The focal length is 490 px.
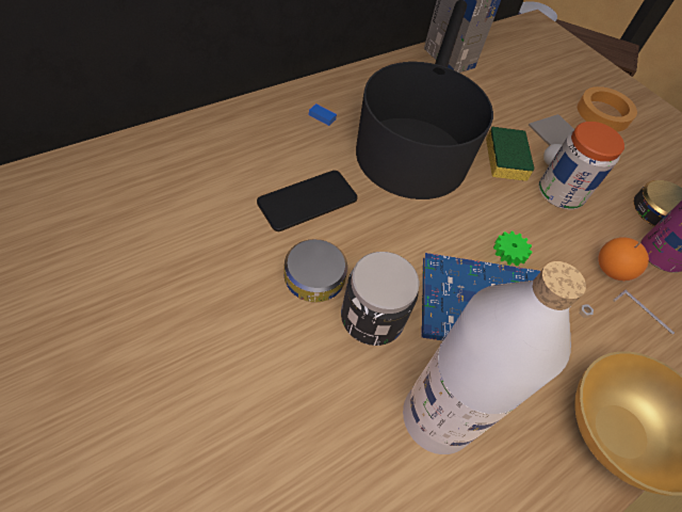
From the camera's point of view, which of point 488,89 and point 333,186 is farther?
point 488,89

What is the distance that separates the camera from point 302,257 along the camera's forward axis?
25.65 inches

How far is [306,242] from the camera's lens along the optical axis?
2.185ft

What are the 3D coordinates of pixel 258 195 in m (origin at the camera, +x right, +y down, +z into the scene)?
(-0.127, -0.092, 0.750)

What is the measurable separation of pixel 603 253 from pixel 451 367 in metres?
0.421

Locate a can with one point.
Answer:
(314, 270)

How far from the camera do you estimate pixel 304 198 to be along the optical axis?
0.745m

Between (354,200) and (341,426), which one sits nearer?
(341,426)

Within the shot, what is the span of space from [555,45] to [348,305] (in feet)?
2.853

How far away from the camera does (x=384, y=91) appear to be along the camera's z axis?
0.818 m

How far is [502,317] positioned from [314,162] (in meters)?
0.509

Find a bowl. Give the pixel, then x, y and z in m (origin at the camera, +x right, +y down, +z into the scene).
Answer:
(633,419), at (0.363, 0.203, 0.606)

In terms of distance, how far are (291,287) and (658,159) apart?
0.736 metres

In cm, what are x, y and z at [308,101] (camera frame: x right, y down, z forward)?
(-5.9, -28.0, 88.8)

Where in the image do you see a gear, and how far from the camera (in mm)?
(513, 249), 724 mm

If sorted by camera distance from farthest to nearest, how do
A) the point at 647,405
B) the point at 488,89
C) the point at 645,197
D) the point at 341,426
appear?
the point at 488,89
the point at 645,197
the point at 647,405
the point at 341,426

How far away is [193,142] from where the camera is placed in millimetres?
799

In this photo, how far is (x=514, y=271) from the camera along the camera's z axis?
0.703 meters

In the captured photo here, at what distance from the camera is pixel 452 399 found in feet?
1.460

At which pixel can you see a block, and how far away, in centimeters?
(322, 114), 85.4 centimeters

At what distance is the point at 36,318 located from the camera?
60.0 centimetres
